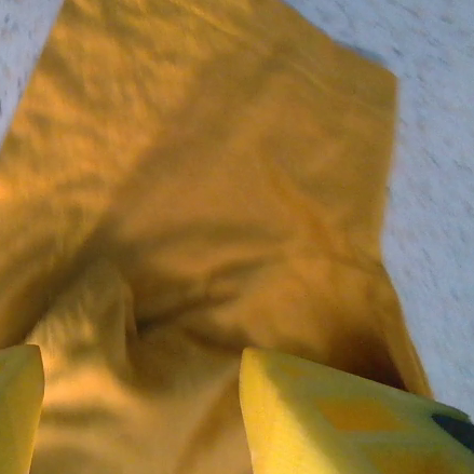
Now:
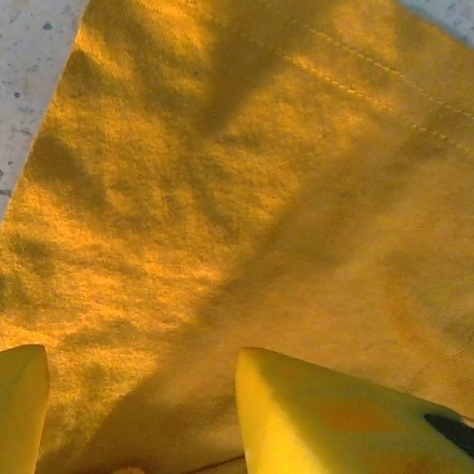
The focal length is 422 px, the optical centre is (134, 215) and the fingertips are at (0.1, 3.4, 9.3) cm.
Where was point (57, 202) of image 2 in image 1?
[55, 89]
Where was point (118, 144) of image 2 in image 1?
[92, 54]
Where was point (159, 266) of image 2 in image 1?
[116, 135]
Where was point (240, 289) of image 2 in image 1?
[167, 152]
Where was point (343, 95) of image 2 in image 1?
[222, 32]
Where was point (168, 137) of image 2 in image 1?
[121, 52]
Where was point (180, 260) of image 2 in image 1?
[130, 132]
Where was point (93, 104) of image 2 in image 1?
[77, 29]
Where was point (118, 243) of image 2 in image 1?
[91, 119]
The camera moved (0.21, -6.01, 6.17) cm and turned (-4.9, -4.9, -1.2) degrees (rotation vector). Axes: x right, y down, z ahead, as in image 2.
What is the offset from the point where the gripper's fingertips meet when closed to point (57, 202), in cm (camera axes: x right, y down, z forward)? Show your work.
In image 1: (55, 89)
Lens distortion: small
Corrected for the turn = (55, 89) rotated by (4.9, 4.9, 1.2) degrees = (93, 49)
Parallax in y = 49 - 202 = -153 px
Pixels from centre = 49 - 215 = -166 px
Depth = (focal length · move down - pixels from centre · move ahead) / parallax = (422 · (-6.01) - (-166) · 6.17) / (-153) = (-2536.22 - (-1024.22)) / (-153) = -1512 / (-153) = 9.9 cm
Right of the camera = (x - centre x) · depth / focal length = (57 - 134) · 9.9 / 422 = -1.8 cm
Down from the camera = (y - centre y) · depth / focal length = (202 - 215) · 9.9 / 422 = -0.3 cm
From the fingertips = (right, down, depth) - fingertips = (-1.8, -0.3, 9.9) - (0.1, 3.4, 9.3) = (-1.9, -3.7, 0.6) cm
Between the fingers? no
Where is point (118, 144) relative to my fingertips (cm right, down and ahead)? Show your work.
In image 1: (92, 54)
Lens distortion: small
Corrected for the turn = (92, 54) rotated by (4.9, 4.9, 1.2) degrees = (131, 12)
Parallax in y = 12 - 144 = -132 px
Pixels from centre = 12 - 215 = -203 px
Depth = (focal length · move down - pixels from centre · move ahead) / parallax = (422 · (-6.01) - (-203) · 6.17) / (-132) = (-2536.22 - (-1252.51)) / (-132) = -1283.71 / (-132) = 9.7 cm
Right of the camera = (x - centre x) · depth / focal length = (118 - 134) · 9.7 / 422 = -0.4 cm
Down from the camera = (y - centre y) · depth / focal length = (144 - 215) · 9.7 / 422 = -1.6 cm
From the fingertips = (right, down, depth) - fingertips = (-0.4, -1.6, 9.7) - (0.1, 3.4, 9.3) = (-0.5, -5.0, 0.4) cm
Between the fingers? no
